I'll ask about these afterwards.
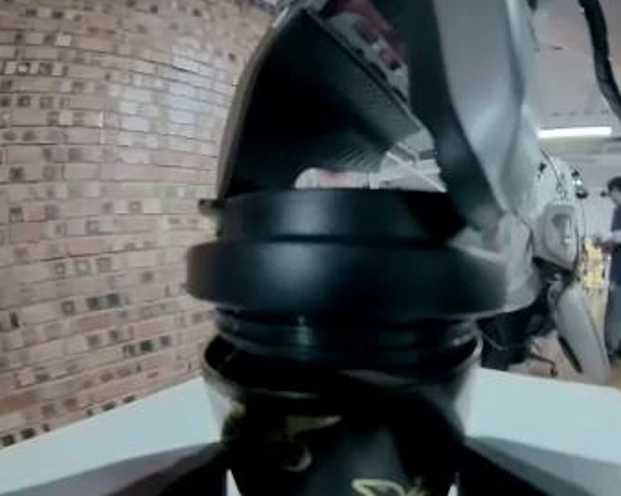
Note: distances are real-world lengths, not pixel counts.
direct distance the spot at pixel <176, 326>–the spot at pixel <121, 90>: 87.7 centimetres.
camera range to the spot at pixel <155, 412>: 30.5 centimetres.
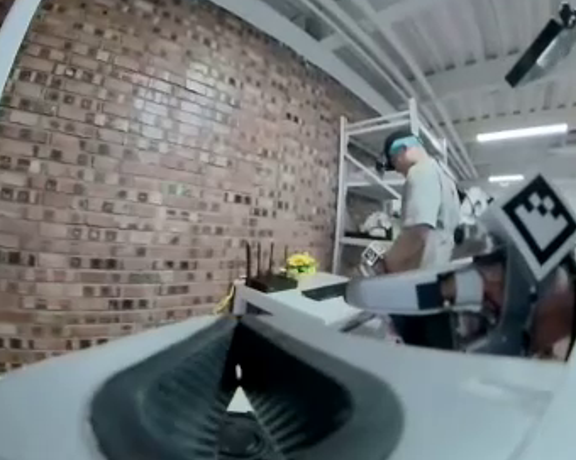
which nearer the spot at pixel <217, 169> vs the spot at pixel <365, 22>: The spot at pixel <217, 169>.
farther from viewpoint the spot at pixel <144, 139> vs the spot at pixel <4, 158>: The spot at pixel <144, 139>.
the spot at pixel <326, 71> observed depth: 186.2 centimetres.
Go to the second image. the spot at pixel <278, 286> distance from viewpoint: 126.6 centimetres.
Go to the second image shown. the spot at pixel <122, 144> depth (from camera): 87.1 centimetres.
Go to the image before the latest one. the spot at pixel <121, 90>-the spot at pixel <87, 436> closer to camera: The spot at pixel <87, 436>.
